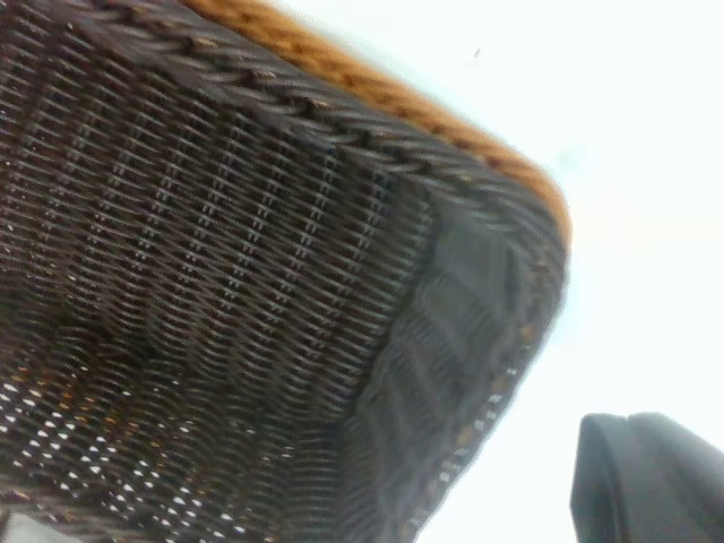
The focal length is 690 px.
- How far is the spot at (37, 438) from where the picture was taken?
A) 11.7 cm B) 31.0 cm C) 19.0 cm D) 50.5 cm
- B
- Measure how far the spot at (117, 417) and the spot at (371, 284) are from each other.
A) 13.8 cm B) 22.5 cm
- A
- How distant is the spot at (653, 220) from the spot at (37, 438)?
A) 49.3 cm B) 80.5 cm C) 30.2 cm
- C
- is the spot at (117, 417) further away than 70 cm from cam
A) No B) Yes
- A
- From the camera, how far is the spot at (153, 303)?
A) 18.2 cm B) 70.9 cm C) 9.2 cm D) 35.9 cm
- D
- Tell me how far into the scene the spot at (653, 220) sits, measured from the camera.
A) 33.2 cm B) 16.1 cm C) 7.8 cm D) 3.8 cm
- A
